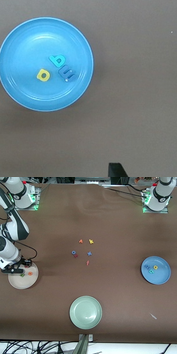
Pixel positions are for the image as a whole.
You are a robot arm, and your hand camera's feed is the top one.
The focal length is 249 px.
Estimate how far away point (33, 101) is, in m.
0.537
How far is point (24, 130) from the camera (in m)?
0.565
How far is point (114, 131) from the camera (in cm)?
58.0
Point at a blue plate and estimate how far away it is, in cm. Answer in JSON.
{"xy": [30, 43], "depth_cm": 52.2}
